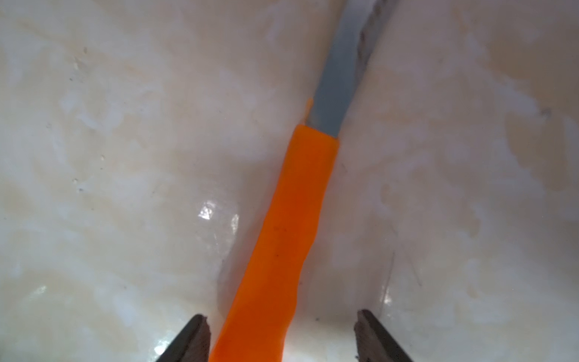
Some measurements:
Q: Say the depth of the surface at (x=369, y=227). Reply in plain English.
A: I'd estimate 3.7 in.
Q: What distance separates the surface at (x=52, y=243) from the camera? Reply in plain English.
A: Around 4.3 in.
Q: How far does the camera sit from the surface at (x=90, y=213)? Reply in plain English.
A: The depth is 4.1 in.
Q: how far between the surface at (x=103, y=345) and the surface at (x=549, y=251)
Reply in plain English.
A: ~7.4 in
Q: Say how far the surface at (x=90, y=213) is from the surface at (x=267, y=180). Reply in plain English.
A: Around 3.1 in.
Q: Does the surface at (x=509, y=212) fall at a range of less than 9 in from the camera? Yes or no?
A: yes
Q: Tell me the distance from the viewpoint to the surface at (x=103, y=345). Reply in plain English.
A: The depth is 4.5 in.
Q: Given 2 in, is the surface at (x=549, y=251) nearer the camera than that? Yes or no?
A: no
